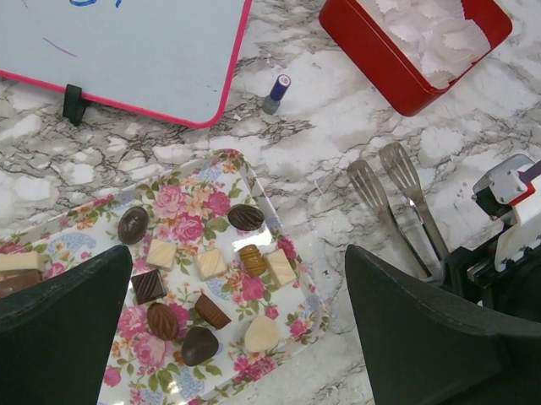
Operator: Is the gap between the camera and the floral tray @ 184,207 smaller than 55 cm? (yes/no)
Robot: yes
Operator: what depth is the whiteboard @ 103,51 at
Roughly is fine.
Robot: approximately 32 cm
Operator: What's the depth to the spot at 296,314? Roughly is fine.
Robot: approximately 37 cm
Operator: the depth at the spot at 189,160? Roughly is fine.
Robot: approximately 38 cm
